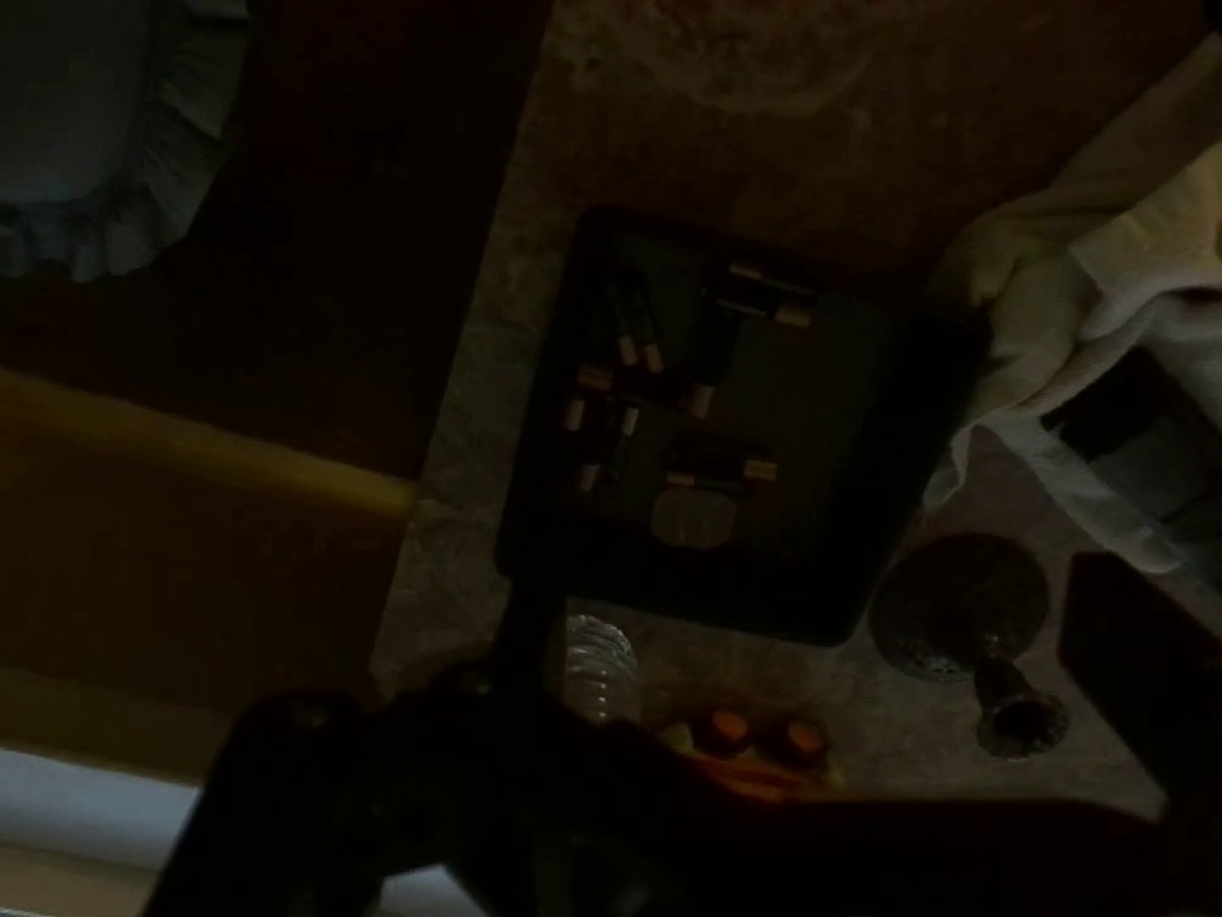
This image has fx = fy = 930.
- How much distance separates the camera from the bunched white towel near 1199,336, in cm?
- 36.1 cm
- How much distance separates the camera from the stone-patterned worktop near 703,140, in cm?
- 38.5 cm
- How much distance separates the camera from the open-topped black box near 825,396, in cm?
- 43.3 cm
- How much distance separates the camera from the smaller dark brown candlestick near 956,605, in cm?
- 47.9 cm
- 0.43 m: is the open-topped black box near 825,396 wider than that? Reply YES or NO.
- NO
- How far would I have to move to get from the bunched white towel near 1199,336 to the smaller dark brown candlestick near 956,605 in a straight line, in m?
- 0.178 m
